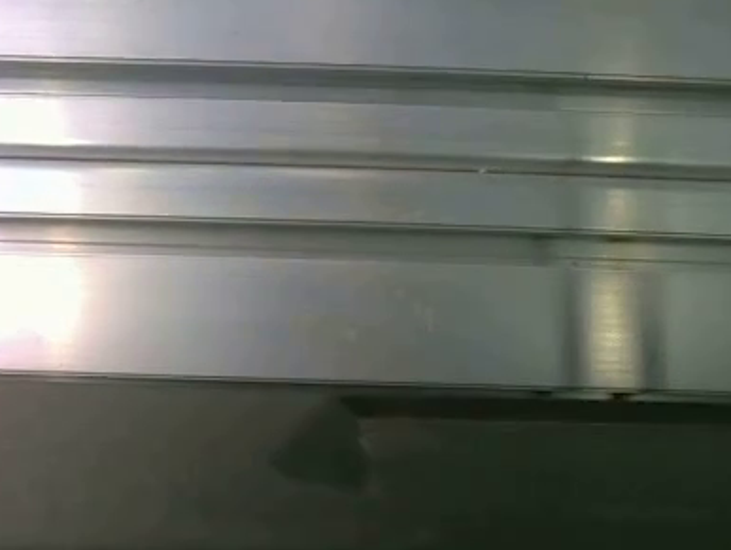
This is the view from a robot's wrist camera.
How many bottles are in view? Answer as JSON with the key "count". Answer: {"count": 0}
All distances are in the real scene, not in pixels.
Distance of pixel <639, 229> relative to pixel <408, 155>? A rough figure will do. Write numbers in words. Answer: six centimetres
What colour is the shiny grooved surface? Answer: The shiny grooved surface is silvery grey.
How far away does pixel <227, 89> sit from the point where this was shot? A rough figure will do. Write numbers in words. Answer: twenty centimetres
Let me check the distance from pixel <660, 354> to the spot at <352, 155>. A rough figure will do. Write numbers in words. Answer: ten centimetres
How much is the distance from pixel <227, 89> to pixel <688, 191>? A rough figure will do. Write numbers in words. Answer: twelve centimetres
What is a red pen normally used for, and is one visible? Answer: A red pen is normally used for writing or marking, but none is visible here.
